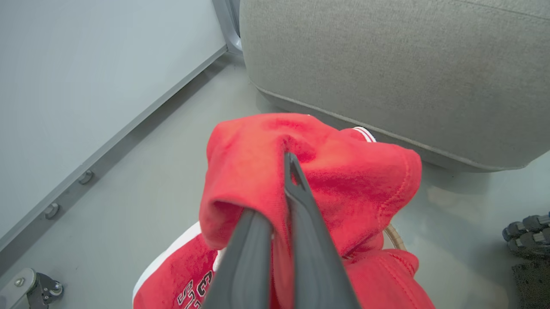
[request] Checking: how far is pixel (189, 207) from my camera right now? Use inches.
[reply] approx. 18.2 in
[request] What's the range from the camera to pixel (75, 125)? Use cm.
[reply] approx. 42.5 cm
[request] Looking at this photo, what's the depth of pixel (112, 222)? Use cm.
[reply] approx. 45.7 cm
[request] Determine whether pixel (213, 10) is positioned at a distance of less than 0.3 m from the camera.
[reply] no
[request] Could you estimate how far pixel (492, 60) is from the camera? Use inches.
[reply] approx. 9.1 in
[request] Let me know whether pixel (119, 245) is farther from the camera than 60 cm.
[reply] no
